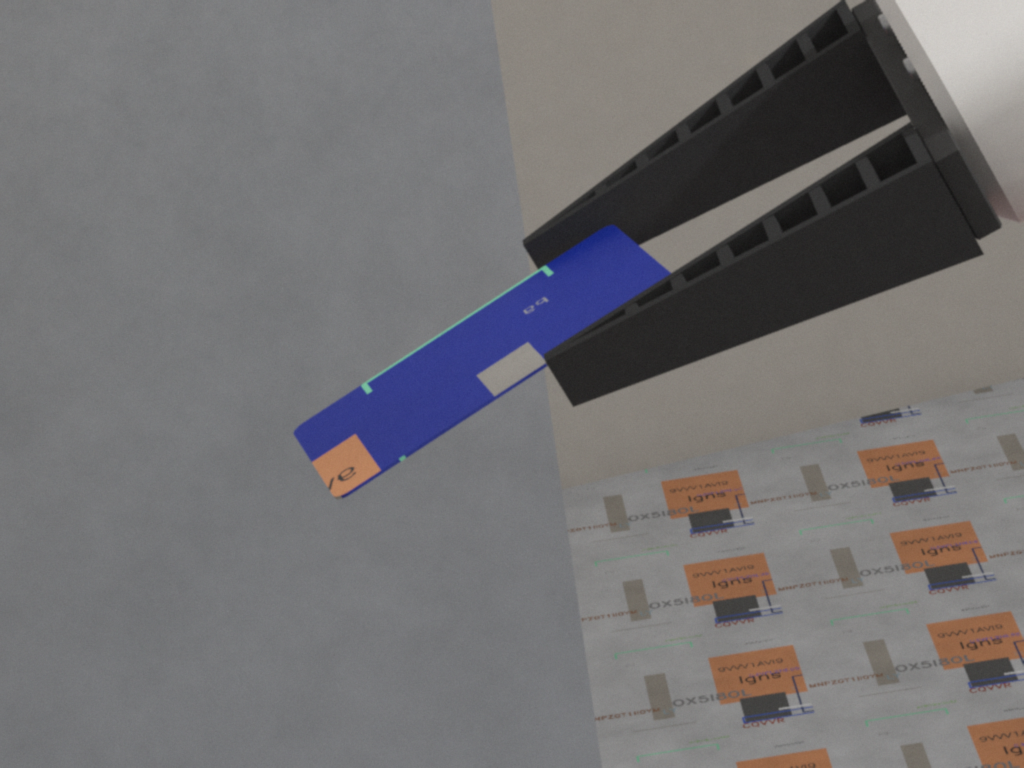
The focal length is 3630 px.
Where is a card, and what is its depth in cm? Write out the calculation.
Pixel: (473, 361)
Edges: (314, 466), (645, 251)
Size in the image = √((645 - 314)² + (466 - 251)²) = 395 px
True size ≈ 8.6 cm
Distance from the camera = focal length × true size / size in the image = 3630 × 8.6 / 395 = 79.0 cm
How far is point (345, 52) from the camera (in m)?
2.06
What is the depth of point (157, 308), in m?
2.10
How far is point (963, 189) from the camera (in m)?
0.72
